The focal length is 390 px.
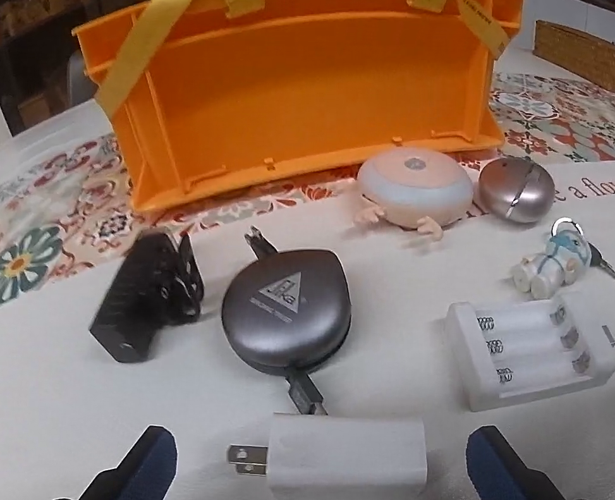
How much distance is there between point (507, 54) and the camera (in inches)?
26.80

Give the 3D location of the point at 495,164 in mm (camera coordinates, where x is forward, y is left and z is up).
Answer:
(233, -122, 61)

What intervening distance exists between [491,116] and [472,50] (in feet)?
0.208

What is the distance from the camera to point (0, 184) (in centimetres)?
41.5

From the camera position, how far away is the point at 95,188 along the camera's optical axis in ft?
1.051

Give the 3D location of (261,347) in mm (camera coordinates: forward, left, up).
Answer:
(145, 18, -37)

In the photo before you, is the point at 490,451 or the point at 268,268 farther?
the point at 268,268

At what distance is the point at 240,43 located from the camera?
7.97 inches

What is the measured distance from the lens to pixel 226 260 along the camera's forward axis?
219 millimetres

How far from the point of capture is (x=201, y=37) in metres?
0.188

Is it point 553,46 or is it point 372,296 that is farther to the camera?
point 553,46

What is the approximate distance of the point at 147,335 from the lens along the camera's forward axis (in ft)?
0.557

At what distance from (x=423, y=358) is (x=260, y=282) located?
0.253 ft

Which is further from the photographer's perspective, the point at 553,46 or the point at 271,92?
the point at 553,46

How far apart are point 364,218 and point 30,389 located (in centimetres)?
20.9

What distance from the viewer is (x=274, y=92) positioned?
233 millimetres

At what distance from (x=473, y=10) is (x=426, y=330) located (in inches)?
7.81

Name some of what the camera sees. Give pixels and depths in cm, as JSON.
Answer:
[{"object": "white wall charger", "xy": [348, 457], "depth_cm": 9.7}, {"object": "white table", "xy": [10, 464], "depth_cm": 12.7}]
